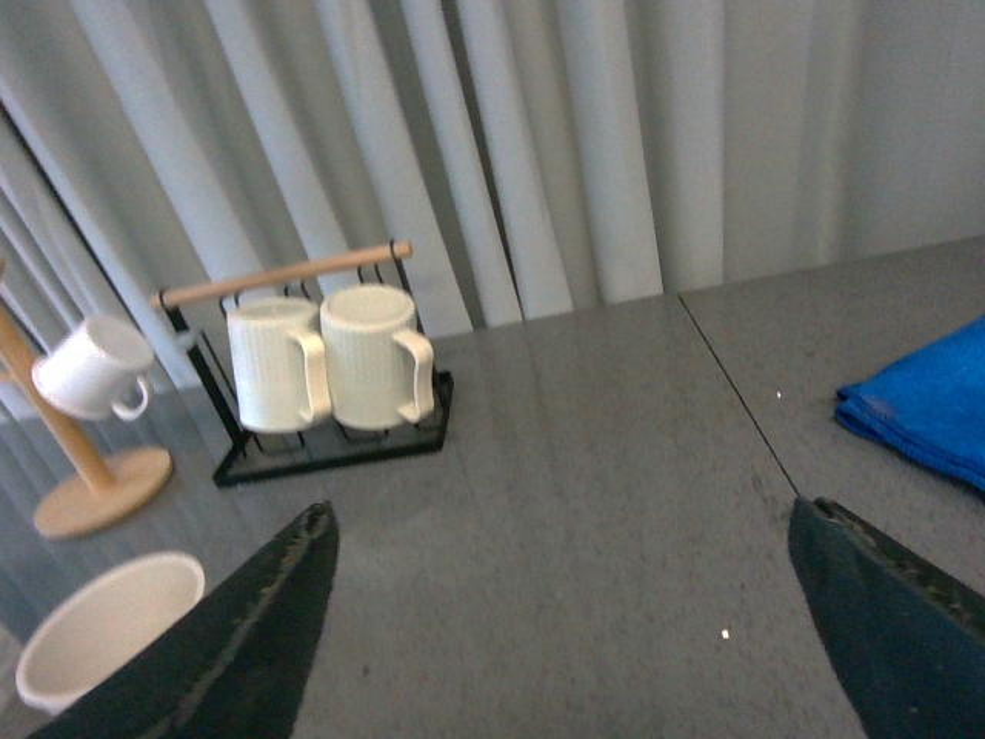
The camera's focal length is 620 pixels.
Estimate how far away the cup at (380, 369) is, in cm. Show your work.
Physical size ~ 11.6 cm
Endpoints: (370, 285), (388, 427)
Size in pixels = sqrt((388 - 370)**2 + (427 - 285)**2) = 143 px
Depth = focal length * physical size / size in pixels = 620 * 11.6 / 143 = 50.3 cm
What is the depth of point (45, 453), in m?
0.71
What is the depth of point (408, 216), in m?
0.69
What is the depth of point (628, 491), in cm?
44.7
